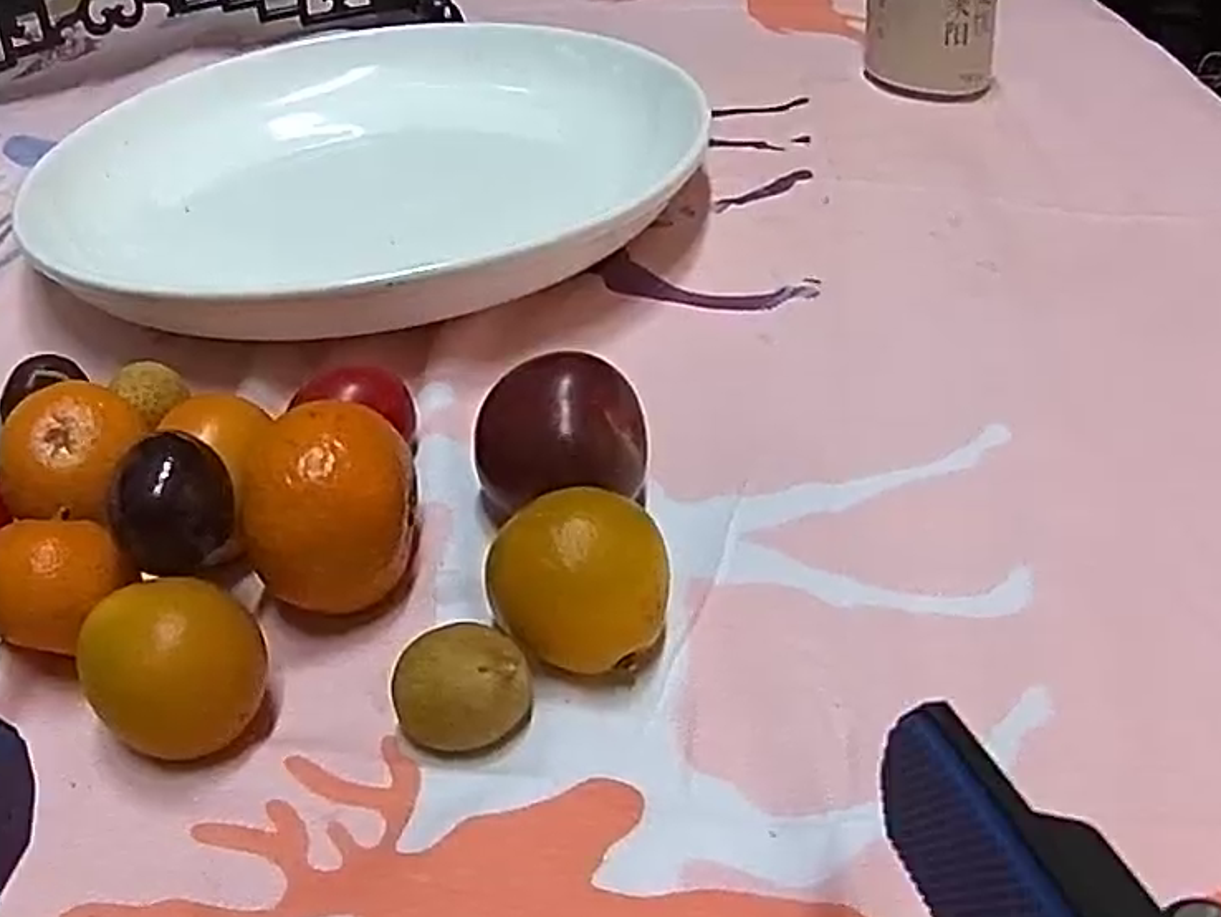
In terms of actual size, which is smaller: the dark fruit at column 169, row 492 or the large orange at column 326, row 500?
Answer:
dark fruit
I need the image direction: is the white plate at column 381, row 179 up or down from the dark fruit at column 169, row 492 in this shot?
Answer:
up
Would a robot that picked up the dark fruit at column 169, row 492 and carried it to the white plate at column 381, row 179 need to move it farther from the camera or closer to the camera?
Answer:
farther
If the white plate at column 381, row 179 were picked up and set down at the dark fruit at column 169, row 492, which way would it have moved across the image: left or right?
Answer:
left
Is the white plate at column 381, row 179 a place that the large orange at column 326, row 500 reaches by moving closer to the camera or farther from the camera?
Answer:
farther
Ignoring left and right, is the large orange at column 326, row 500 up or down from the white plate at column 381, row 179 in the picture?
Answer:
down
